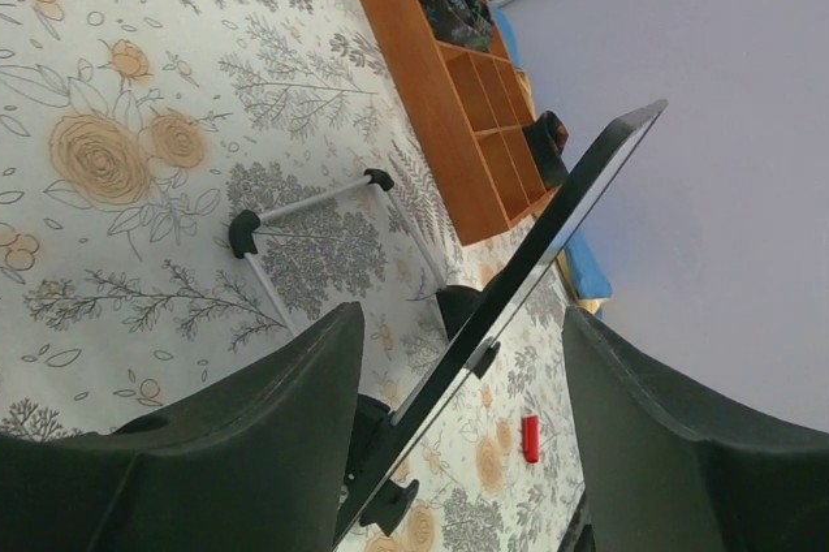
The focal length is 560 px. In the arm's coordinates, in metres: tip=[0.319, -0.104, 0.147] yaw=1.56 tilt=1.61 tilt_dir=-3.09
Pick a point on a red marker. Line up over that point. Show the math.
Red marker: pixel (530, 422)
Going straight down, the gripper lands at: (465, 316)
Error right in the image ≈ 0.323 m
Error up in the image ≈ 0.146 m (measured in the arm's xy plane; from this camera angle, the point appears below the landing spot)
Image right, in the arm's axes = (cos(yaw), sin(yaw)) = (cos(1.56), sin(1.56)) = (0.011, 1.000)
Image up, in the arm's axes = (-sin(yaw), cos(yaw)) = (-1.000, 0.011)
Move = error right · image right + error up · image up = 0.323 · (0.011, 1.000) + 0.146 · (-1.000, 0.011) = (-0.142, 0.325) m
Goal = tip + move = (0.319, -0.104) + (-0.142, 0.325) = (0.177, 0.221) m
Distance to move = √((-0.142)² + 0.325²) = 0.355 m
Already lined up (within 0.02 m)? 0.355 ≥ 0.02, so no
